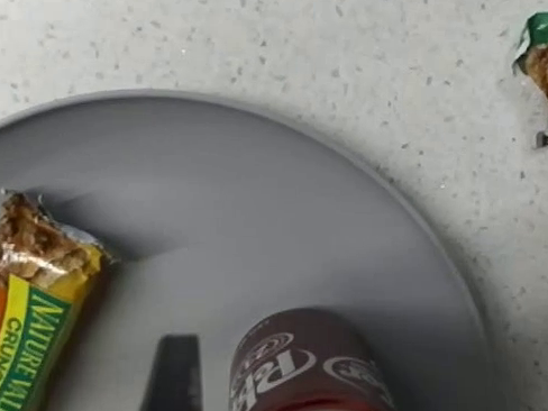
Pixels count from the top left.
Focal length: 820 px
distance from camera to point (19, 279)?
11.6 inches
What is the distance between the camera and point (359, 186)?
12.1 inches
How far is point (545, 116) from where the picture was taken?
12.3 inches
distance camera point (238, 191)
12.3 inches
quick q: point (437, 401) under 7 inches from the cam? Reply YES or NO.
NO
